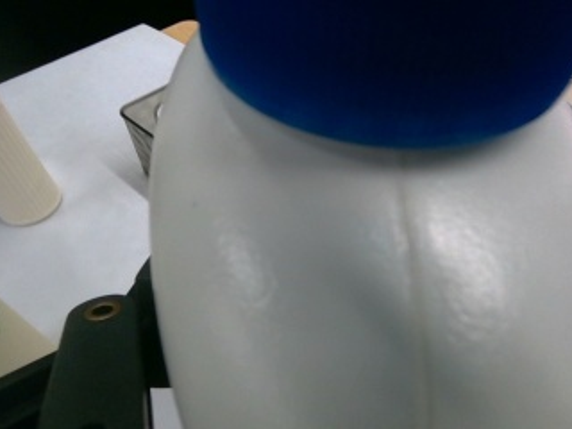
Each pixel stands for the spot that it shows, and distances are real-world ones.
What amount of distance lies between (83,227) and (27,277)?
6.0 cm

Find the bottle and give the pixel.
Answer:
(381, 269)

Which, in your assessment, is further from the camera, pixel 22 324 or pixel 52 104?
pixel 52 104

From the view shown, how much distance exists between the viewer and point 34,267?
32.9cm

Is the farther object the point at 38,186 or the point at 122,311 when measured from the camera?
the point at 38,186

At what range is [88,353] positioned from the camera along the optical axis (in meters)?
0.06

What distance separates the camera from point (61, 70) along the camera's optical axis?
1.691 feet

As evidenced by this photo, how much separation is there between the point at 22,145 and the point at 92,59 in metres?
0.27

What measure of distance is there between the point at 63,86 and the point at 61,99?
0.03 m

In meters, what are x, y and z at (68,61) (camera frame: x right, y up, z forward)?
(-0.298, 0.210, 0.529)

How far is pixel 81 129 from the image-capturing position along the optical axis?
0.44m

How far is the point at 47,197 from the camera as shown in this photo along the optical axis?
356 millimetres

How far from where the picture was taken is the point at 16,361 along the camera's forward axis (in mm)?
207

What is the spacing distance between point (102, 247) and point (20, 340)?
0.14 meters

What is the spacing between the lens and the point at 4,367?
19.5cm

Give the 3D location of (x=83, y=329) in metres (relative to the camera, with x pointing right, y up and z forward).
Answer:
(-0.036, -0.020, 0.068)

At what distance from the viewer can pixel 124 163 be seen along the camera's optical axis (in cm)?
40.9

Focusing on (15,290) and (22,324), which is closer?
(22,324)
